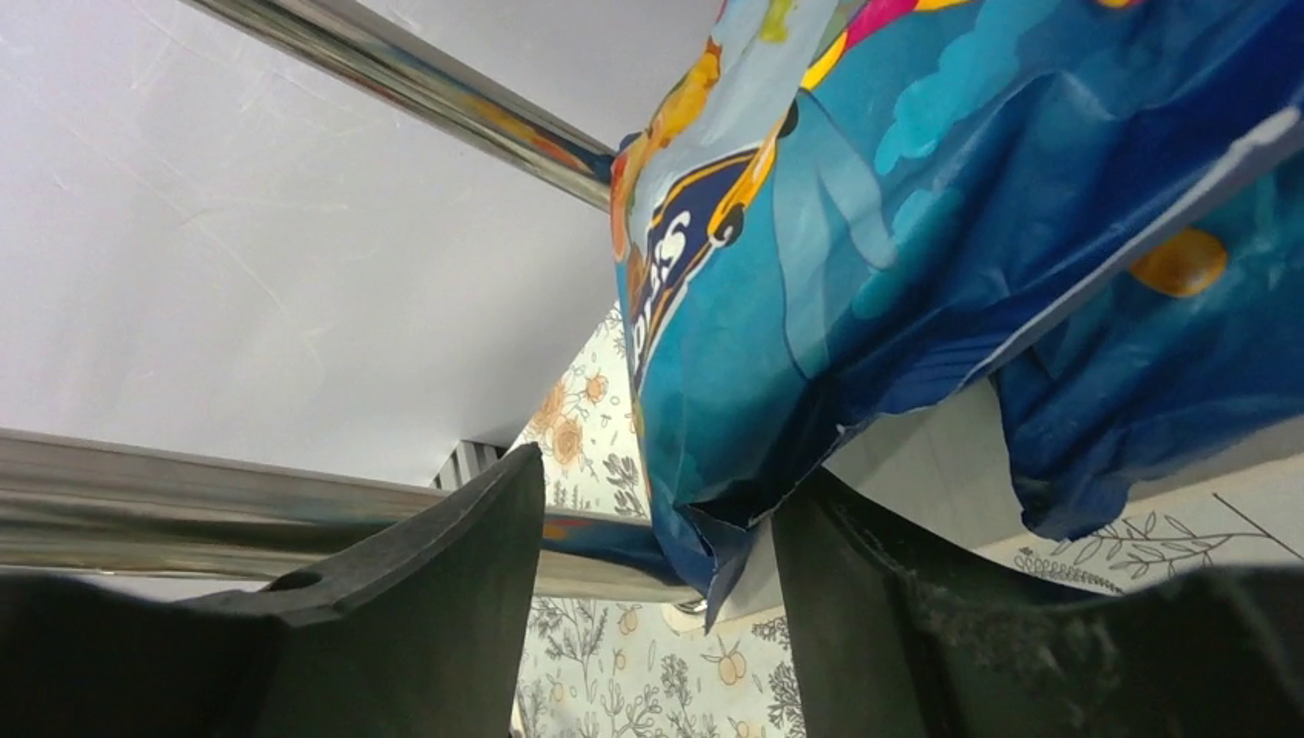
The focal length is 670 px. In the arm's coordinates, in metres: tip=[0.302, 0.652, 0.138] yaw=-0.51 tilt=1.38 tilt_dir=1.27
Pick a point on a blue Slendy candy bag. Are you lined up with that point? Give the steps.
Blue Slendy candy bag: at (849, 146)
Where the gripper would land if lowered straight down: (926, 526)
Gap right in the picture ≈ 0.077 m (measured parallel to the ground, though from here the point appears left of the landing spot)
Gap up in the picture ≈ 0.017 m
Picture right, in the arm's axes = (cos(yaw), sin(yaw)) = (cos(-0.51), sin(-0.51)) = (0.873, -0.488)
Picture up, in the arm's axes = (-sin(yaw), cos(yaw)) = (0.488, 0.873)
Move = gap right × picture right + gap up × picture up = 0.077 × (0.873, -0.488) + 0.017 × (0.488, 0.873) = (0.076, -0.023) m
Goal = tip + move = (0.302, 0.652) + (0.076, -0.023) = (0.378, 0.629) m
Length of the move = √(0.076² + (-0.023)²) = 0.079 m
Lined up (within 0.02 m)? 0.079 ≥ 0.02, so no
